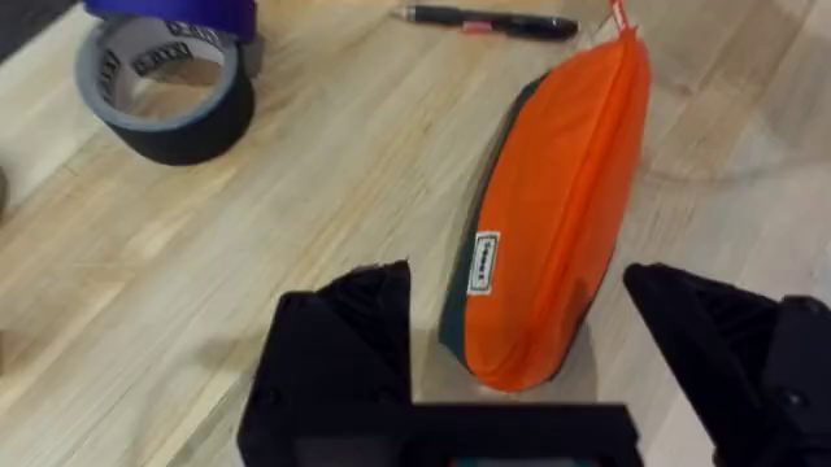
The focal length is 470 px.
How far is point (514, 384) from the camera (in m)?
0.24
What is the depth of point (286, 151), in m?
0.33
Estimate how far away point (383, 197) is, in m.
0.32
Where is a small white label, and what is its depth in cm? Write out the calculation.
Position in the image: (481, 283)
Endpoints: (478, 294), (487, 233)
Size in the image = sqrt((487 - 478)^2 + (294 - 233)^2) = 62 px
Physical size: about 3.6 cm
Depth = focal length * physical size / size in the image = 470 * 3.6 / 62 = 27.3 cm
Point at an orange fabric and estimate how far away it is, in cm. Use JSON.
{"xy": [564, 173], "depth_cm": 23.8}
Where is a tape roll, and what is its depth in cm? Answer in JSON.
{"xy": [131, 44], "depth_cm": 30.9}
